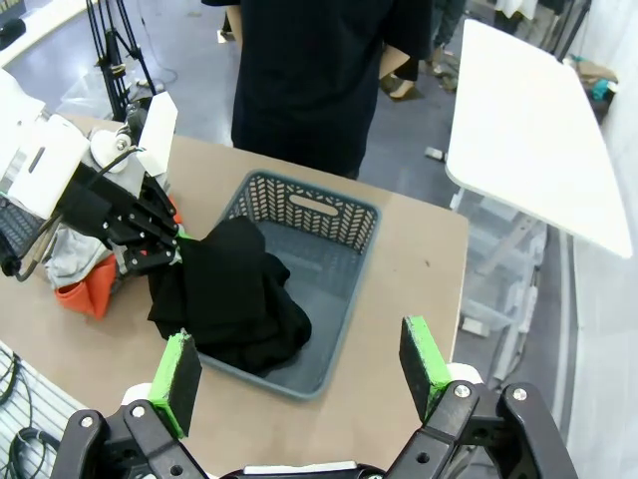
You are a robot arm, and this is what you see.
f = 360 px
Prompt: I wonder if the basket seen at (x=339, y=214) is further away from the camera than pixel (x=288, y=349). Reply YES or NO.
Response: YES

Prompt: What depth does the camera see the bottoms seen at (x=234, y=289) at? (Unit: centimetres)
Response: 40.1

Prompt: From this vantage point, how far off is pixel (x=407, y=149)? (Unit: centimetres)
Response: 208.0

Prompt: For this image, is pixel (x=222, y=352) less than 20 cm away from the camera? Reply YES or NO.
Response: NO

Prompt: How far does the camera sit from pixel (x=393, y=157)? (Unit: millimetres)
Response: 2032

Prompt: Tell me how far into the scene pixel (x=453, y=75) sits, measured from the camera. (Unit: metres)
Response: 2.611

